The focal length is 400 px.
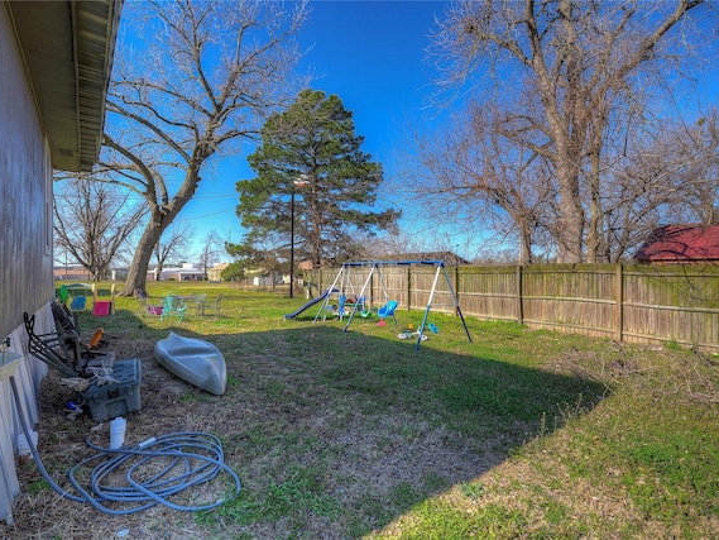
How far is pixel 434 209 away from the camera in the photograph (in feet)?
42.1

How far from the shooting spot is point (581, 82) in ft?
33.8

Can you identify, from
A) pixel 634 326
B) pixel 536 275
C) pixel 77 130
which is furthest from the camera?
pixel 536 275

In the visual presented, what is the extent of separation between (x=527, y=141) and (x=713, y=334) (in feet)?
23.3

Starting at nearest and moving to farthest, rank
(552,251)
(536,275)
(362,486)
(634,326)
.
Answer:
(362,486) < (634,326) < (536,275) < (552,251)

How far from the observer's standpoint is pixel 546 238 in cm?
1203

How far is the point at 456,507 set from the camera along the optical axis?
2.52 m

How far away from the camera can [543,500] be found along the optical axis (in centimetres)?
259

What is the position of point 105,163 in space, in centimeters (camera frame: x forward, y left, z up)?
(1663, 1050, 439)

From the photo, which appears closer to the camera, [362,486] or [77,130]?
[362,486]

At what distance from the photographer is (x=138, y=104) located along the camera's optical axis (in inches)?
597

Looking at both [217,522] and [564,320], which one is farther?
[564,320]

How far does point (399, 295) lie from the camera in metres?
14.9

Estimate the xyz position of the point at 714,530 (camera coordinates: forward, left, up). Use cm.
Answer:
(229, -208, -152)

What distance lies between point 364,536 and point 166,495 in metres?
1.31

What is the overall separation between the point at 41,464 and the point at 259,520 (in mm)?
1430

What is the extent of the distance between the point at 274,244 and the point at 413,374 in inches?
869

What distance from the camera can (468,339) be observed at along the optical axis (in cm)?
845

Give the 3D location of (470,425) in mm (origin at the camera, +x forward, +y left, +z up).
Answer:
(3860, -1087, -1517)

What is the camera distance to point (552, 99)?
35.7ft

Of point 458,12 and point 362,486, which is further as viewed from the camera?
point 458,12

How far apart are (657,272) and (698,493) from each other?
21.3ft

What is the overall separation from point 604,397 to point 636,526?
2636 mm
